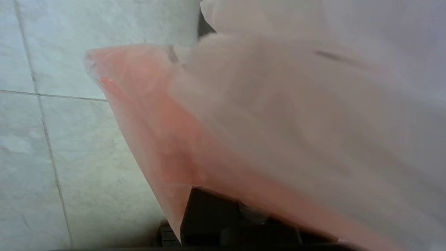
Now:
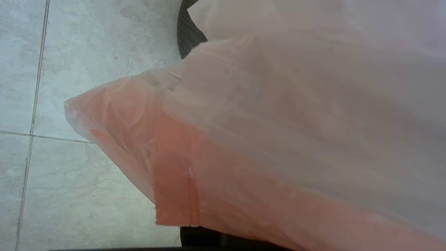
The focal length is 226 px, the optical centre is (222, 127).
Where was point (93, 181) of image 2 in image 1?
[110, 142]
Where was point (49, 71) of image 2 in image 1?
[28, 19]
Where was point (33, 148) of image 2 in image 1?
[44, 108]
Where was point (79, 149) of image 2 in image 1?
[85, 107]
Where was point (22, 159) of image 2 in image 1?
[38, 121]
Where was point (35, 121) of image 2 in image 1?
[35, 78]
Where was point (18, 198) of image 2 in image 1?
[49, 161]
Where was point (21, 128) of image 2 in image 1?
[26, 86]
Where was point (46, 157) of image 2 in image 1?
[58, 117]
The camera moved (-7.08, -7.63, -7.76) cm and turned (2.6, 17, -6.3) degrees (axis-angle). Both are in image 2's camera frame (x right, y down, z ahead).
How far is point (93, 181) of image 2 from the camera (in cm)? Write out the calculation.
In image 1: (110, 142)
Lens distortion: small
With the camera's turn undone = (110, 142) rotated by (-2.6, -17, 6.3) degrees = (6, 137)
Shift in x = 6 - 93 = -87 px
Pixels from centre = 6 - 222 = -216 px
Depth = (focal length * move right - pixels from centre * move ahead) / shift = (226 * (-7.08) - (-216) * (-7.76)) / (-87) = (-1600.08 - 1676.16) / (-87) = -3276.24 / (-87) = 37.7 cm
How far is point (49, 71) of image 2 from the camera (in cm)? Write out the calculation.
In image 1: (28, 19)
Lens distortion: small
With the camera's turn undone = (28, 19) rotated by (-2.6, -17, 6.3) degrees = (-104, -40)
Shift in x = -104 - 49 = -153 px
Pixels from centre = -104 - 222 = -326 px
Depth = (focal length * move right - pixels from centre * move ahead) / shift = (226 * (-7.08) - (-326) * (-7.76)) / (-153) = (-1600.08 - 2529.76) / (-153) = -4129.84 / (-153) = 27.0 cm
